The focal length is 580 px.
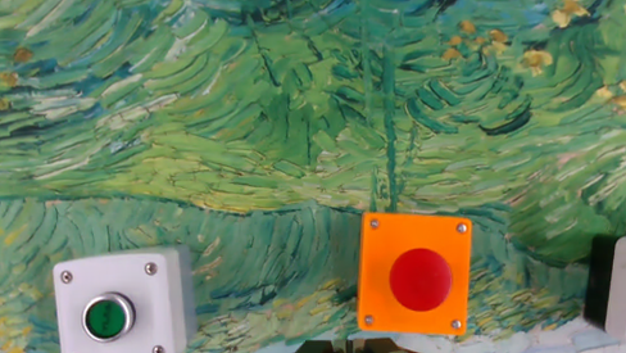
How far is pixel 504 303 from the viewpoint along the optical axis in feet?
1.446

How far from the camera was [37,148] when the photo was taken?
0.451 metres

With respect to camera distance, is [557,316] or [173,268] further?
[557,316]

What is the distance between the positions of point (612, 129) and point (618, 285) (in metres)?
0.126

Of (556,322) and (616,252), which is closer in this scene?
(616,252)

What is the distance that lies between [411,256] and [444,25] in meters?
0.192

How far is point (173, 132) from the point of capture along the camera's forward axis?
449 mm

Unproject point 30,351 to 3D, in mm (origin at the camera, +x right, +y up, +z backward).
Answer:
(-212, -131, -446)

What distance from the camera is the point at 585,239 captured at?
440mm

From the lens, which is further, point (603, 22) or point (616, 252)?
point (603, 22)

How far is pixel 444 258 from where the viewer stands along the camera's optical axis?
1.177ft

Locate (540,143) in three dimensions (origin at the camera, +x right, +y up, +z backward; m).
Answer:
(0.177, 0.026, -0.443)

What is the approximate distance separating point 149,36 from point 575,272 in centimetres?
37.4

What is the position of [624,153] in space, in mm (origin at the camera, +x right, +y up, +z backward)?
(243, 18, -441)

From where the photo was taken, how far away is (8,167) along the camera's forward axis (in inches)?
17.73

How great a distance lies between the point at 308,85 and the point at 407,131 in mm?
84

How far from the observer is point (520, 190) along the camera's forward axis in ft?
1.453

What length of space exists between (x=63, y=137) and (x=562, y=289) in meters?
0.399

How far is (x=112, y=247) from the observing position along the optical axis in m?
0.449

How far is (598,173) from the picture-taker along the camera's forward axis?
17.37 inches

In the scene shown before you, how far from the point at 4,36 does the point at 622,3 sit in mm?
471
